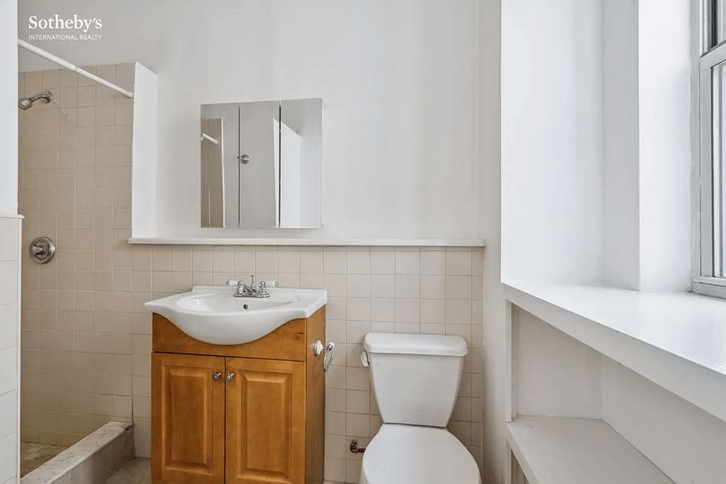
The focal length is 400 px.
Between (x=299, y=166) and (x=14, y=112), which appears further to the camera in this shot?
(x=299, y=166)

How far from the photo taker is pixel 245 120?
6.33 feet

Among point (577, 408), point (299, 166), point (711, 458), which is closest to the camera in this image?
point (711, 458)

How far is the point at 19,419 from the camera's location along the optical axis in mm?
1334

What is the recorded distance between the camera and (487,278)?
1.64 meters

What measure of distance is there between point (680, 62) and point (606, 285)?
66 centimetres

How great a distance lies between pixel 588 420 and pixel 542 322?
12.6 inches

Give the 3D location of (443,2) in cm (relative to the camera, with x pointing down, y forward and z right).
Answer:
(-109, 182, 37)

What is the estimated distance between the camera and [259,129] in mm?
1910

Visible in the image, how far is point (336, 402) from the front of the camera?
184 cm

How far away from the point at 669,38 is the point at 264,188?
1575 mm

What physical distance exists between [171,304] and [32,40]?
6.07ft

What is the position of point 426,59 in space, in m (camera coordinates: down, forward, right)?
(-0.84, 1.83, 0.29)

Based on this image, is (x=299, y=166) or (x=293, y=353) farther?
(x=299, y=166)

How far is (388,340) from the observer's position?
5.38 ft

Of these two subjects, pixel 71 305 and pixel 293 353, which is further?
pixel 71 305

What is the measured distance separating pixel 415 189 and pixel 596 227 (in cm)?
78

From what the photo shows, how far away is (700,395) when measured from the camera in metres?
0.45

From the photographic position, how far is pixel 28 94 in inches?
80.3

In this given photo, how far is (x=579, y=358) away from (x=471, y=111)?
3.70ft

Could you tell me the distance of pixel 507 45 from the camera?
1.34 meters

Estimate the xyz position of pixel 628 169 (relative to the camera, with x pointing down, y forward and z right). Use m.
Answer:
(-0.21, 1.15, 0.77)

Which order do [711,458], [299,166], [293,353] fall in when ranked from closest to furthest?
1. [711,458]
2. [293,353]
3. [299,166]
